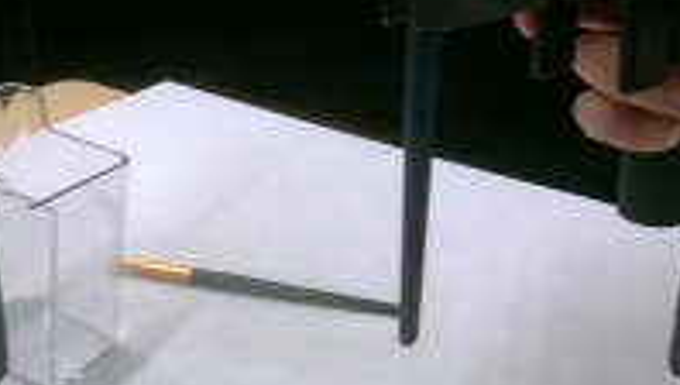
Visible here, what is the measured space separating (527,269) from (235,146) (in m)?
0.21

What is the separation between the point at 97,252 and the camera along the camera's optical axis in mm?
262

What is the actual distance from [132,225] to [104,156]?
12.8 cm

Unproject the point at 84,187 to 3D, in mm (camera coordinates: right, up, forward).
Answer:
(-86, 2, 242)

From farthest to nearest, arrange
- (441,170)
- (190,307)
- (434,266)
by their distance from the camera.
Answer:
(441,170), (434,266), (190,307)

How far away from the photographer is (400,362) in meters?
0.33

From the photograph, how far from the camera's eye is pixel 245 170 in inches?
19.08

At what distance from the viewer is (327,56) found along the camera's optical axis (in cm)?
103.2

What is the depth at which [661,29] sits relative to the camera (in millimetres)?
206

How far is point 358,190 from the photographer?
0.49m

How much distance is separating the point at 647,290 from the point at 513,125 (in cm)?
53.7

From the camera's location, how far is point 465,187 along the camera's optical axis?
1.724ft

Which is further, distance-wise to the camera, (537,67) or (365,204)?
(365,204)

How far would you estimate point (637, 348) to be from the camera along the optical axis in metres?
0.38

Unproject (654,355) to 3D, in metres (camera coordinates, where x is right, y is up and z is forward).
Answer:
(0.149, -0.079, 0.373)

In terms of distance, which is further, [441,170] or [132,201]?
[441,170]

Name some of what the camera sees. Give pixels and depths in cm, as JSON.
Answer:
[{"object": "dark pen", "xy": [259, 287], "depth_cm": 35.5}]

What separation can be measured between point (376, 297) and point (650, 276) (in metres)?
0.18
